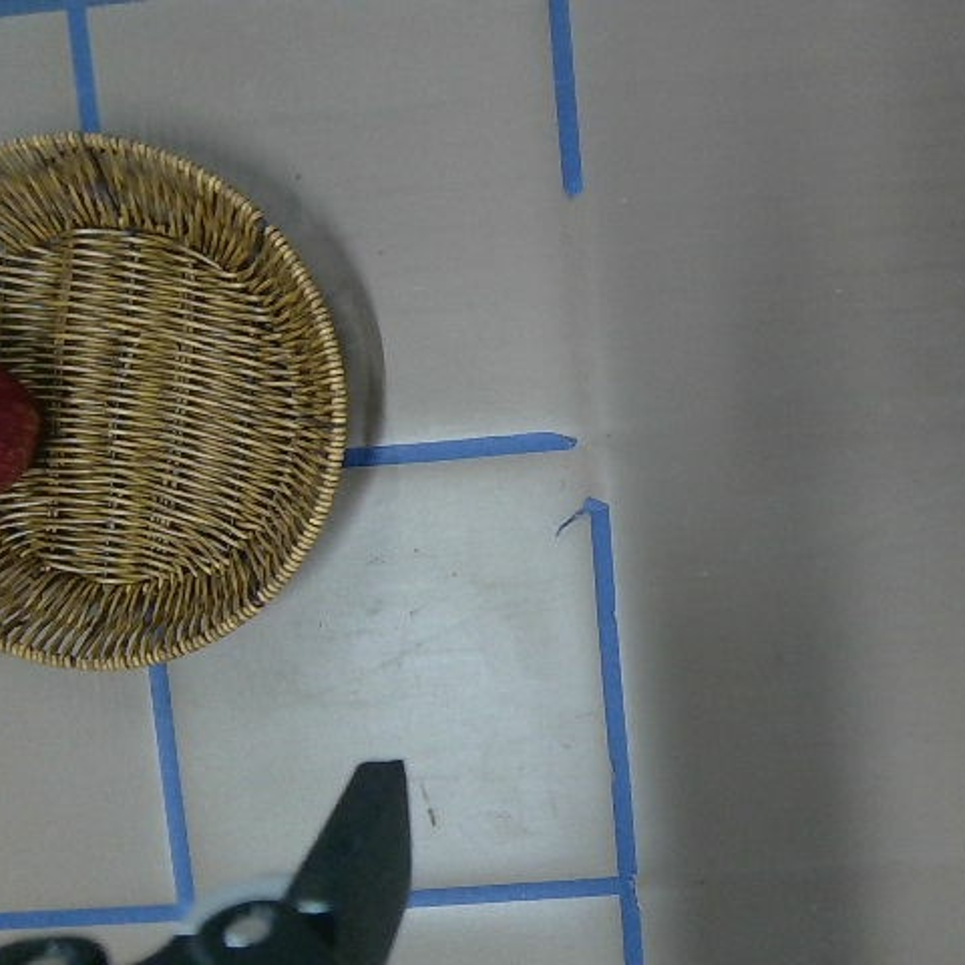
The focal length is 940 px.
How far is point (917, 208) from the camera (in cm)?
45.3
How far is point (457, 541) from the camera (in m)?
0.478
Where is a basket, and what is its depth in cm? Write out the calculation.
Pixel: (133, 290)
Opposite edges: (146, 145), (146, 664)
Span in the image = 664 - 145 = 519 px
Real span ≈ 24.1 cm
Distance = focal length × real span / span in the image = 940 × 24.1 / 519 = 43.6 cm
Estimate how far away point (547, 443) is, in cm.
47.0
